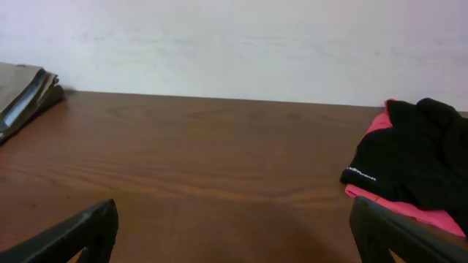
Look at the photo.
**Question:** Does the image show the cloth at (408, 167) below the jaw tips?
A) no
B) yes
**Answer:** A

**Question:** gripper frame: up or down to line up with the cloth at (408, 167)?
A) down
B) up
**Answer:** A

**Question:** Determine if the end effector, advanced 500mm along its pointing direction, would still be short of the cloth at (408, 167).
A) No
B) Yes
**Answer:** A

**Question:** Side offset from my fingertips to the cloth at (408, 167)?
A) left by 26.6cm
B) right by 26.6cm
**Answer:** B

